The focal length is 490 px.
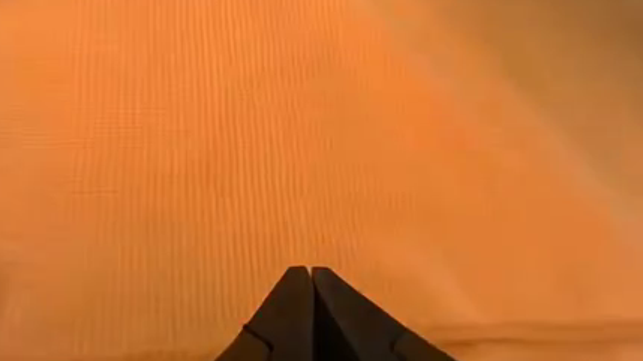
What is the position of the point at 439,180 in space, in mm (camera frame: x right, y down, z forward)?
(37, 0, 158)

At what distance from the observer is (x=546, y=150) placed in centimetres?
17.2

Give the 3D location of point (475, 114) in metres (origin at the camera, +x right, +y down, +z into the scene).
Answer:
(0.050, -0.022, 0.169)

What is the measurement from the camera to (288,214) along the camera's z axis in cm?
14.1

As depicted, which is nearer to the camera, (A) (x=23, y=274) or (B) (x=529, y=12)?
(A) (x=23, y=274)

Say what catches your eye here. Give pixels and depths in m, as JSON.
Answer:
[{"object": "cloth", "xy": [300, 204], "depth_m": 0.144}]

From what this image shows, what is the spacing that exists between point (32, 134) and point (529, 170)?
15.4 centimetres

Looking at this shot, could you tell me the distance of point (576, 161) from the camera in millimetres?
173

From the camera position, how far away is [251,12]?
160 mm

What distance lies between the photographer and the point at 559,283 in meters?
0.156

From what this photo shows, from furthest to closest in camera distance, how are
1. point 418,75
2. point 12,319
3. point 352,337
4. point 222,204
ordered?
point 418,75 → point 222,204 → point 12,319 → point 352,337

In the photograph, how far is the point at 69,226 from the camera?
12.2 centimetres

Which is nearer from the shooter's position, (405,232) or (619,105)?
(405,232)

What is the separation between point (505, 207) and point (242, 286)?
0.288 ft

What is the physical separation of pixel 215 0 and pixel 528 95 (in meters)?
0.111

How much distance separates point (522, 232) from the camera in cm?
16.0

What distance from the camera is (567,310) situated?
15.3 centimetres

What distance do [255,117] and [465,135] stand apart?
2.72 inches
